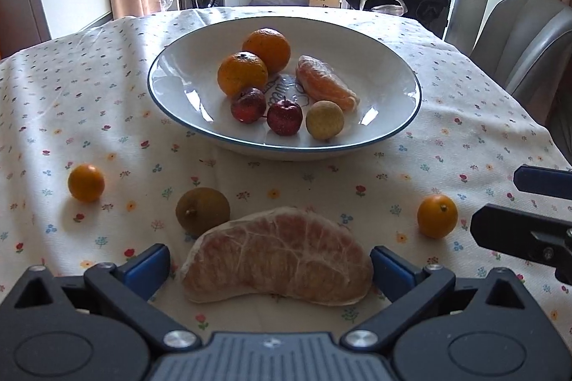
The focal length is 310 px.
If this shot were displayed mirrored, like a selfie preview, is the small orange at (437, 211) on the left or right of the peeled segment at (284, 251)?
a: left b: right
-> a
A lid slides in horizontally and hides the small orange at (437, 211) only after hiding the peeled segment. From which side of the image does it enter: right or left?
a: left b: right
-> a
